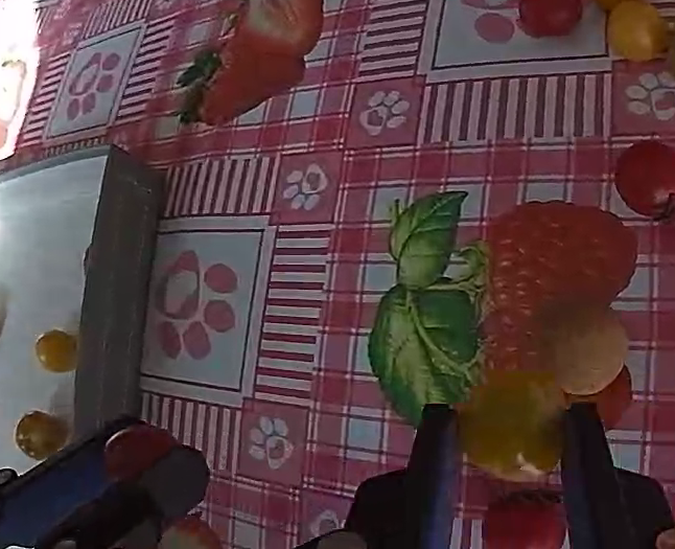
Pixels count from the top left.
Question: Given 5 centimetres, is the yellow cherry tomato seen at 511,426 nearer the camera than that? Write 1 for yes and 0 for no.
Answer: 0

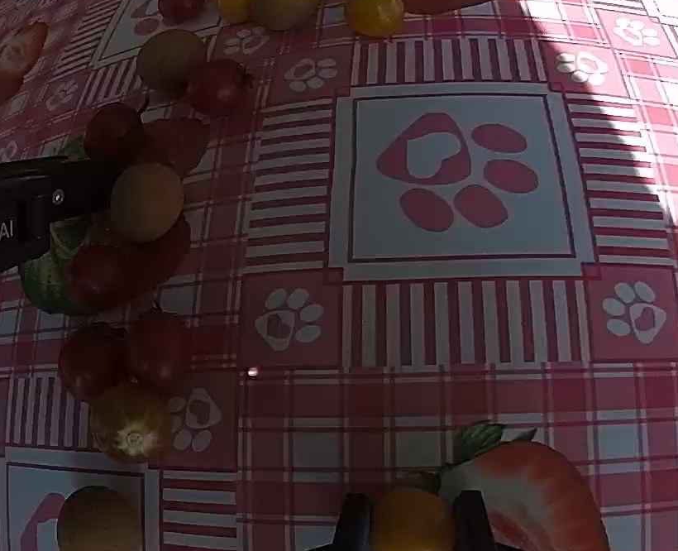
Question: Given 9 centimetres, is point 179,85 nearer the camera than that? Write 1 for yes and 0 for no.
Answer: 0

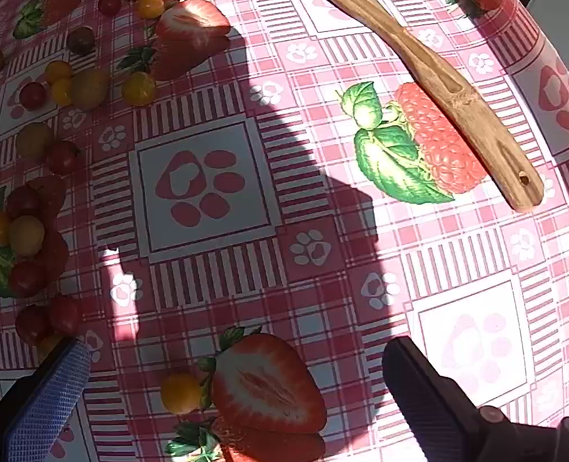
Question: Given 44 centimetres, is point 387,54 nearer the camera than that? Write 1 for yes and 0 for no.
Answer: 1

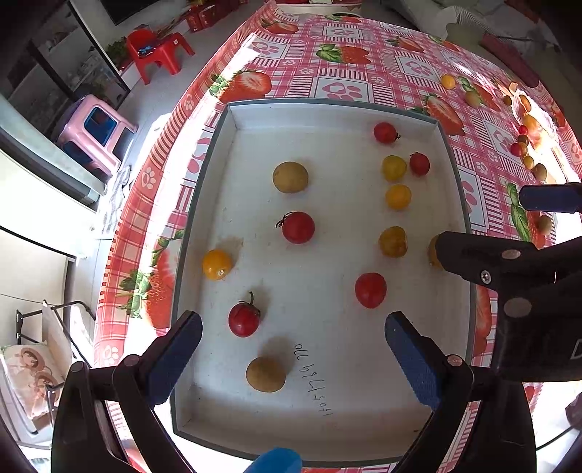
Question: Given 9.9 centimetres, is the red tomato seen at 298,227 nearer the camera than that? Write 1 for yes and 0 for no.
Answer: 0

